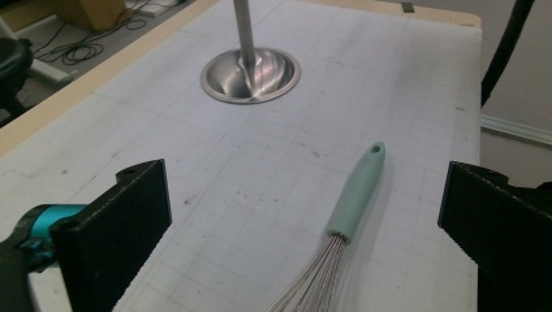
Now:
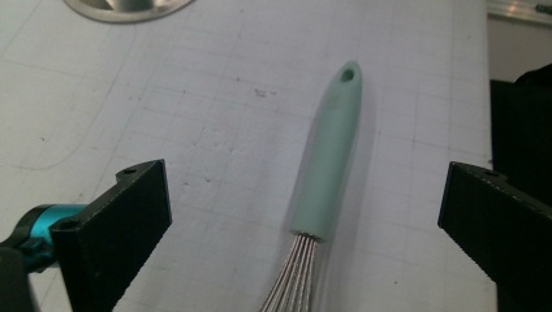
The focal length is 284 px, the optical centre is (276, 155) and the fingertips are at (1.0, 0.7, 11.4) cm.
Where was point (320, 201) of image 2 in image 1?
[350, 216]
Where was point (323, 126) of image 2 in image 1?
[356, 175]
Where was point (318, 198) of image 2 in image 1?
[348, 214]
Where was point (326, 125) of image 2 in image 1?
[358, 175]
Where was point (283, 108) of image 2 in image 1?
[330, 165]
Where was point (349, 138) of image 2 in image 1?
[372, 185]
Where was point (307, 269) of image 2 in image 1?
[335, 260]
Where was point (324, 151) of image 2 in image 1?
[355, 189]
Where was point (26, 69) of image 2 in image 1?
[175, 121]
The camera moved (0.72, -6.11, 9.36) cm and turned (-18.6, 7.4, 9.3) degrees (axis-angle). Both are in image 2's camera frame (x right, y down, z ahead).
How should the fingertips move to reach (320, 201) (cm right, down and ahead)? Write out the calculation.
In image 1: (350, 216)
Lens distortion: small
With the camera's turn undone = (350, 216) rotated by (18.6, -7.4, -9.3) degrees = (312, 113)
Parallax in y = 113 - 201 = -88 px
Pixels from centre = 113 - 155 = -42 px
Depth = (focal length * move down - pixels from centre * move ahead) / parallax = (284 * (-6.11) - (-42) * 9.36) / (-88) = (-1735.24 - (-393.12)) / (-88) = -1342.12 / (-88) = 15.3 cm
Right of the camera = (x - centre x) * depth / focal length = (320 - 276) * 15.3 / 284 = 2.4 cm
Down from the camera = (y - centre y) * depth / focal length = (201 - 155) * 15.3 / 284 = 2.5 cm
Offset = (right, down, depth) - fingertips = (2.4, 2.5, 15.3) - (1.0, 0.7, 11.4) = (1.4, 1.8, 3.9) cm
Would closing now pinch that exact spot? no
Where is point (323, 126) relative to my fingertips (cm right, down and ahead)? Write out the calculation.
In image 1: (356, 175)
Lens distortion: small
With the camera's turn undone = (356, 175) rotated by (18.6, -7.4, -9.3) degrees = (314, 72)
Parallax in y = 72 - 126 = -54 px
Pixels from centre = 72 - 155 = -83 px
Depth = (focal length * move down - pixels from centre * move ahead) / parallax = (284 * (-6.11) - (-83) * 9.36) / (-54) = (-1735.24 - (-776.88)) / (-54) = -958.36 / (-54) = 17.7 cm
Right of the camera = (x - centre x) * depth / focal length = (323 - 276) * 17.7 / 284 = 2.9 cm
Down from the camera = (y - centre y) * depth / focal length = (126 - 155) * 17.7 / 284 = -1.8 cm
Offset = (right, down, depth) - fingertips = (2.9, -1.8, 17.7) - (1.0, 0.7, 11.4) = (1.9, -2.5, 6.3) cm
Would closing now pinch that exact spot? no
